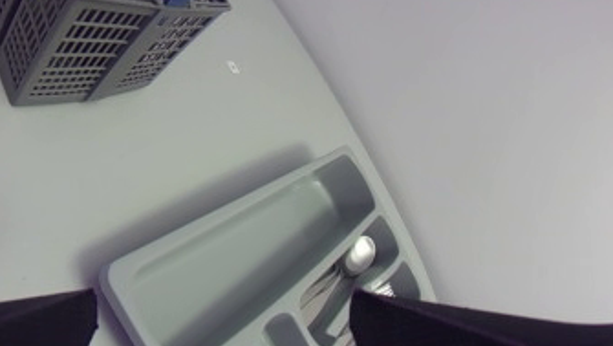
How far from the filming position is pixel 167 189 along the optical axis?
0.332 metres

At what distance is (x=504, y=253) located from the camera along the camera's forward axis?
2.195 feet

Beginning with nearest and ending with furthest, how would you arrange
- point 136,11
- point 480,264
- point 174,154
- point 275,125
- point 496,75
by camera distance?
point 136,11 → point 174,154 → point 275,125 → point 496,75 → point 480,264

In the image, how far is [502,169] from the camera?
0.649 m

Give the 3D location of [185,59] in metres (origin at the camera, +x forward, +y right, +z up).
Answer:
(0.438, -0.131, 0.128)

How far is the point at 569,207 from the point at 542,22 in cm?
30.1

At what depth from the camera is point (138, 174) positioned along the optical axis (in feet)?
1.029

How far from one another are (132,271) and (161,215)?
0.287ft

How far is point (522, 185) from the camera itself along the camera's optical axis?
2.093ft

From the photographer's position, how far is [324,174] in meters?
0.520

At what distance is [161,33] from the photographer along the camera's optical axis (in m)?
0.282

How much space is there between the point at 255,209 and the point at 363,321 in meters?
0.314

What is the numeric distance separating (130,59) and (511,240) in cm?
65.1

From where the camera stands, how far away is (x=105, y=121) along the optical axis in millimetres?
310

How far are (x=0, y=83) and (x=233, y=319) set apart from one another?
0.256m

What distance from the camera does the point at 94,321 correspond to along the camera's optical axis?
0.302 feet

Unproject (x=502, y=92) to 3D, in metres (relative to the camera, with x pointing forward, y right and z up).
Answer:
(0.627, 0.328, 0.133)

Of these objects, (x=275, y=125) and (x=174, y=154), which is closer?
(x=174, y=154)

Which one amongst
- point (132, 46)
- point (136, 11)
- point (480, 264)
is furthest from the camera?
point (480, 264)

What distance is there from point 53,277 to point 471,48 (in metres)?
0.659

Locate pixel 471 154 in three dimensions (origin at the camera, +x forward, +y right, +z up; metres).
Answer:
(0.669, 0.282, 0.033)

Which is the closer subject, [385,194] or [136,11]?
[136,11]

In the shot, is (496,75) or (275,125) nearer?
(275,125)
